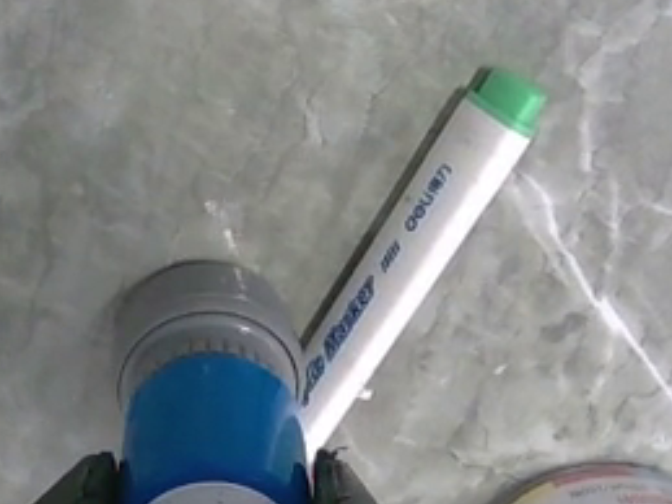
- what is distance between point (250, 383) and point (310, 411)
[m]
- 0.047 m
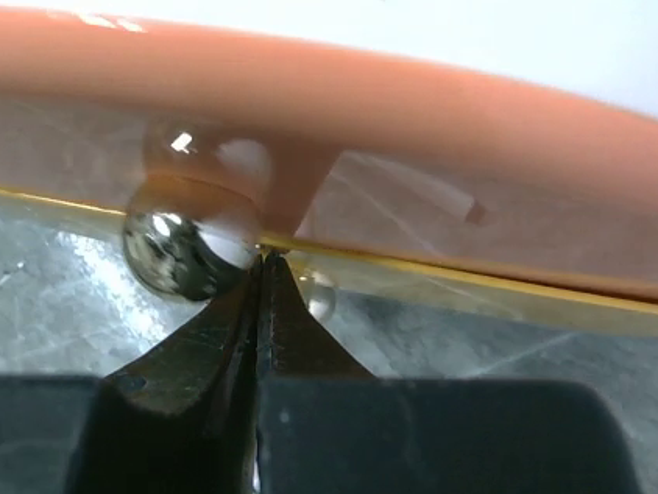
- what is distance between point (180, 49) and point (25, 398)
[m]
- 0.048 m
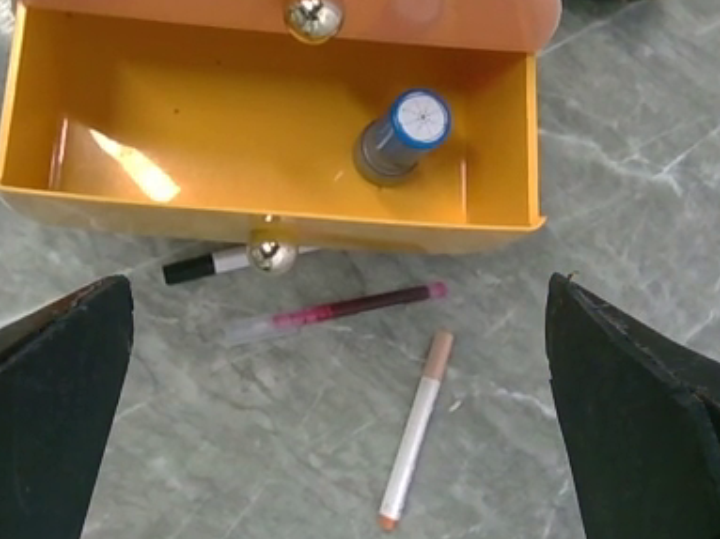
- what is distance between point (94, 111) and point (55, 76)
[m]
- 0.031 m
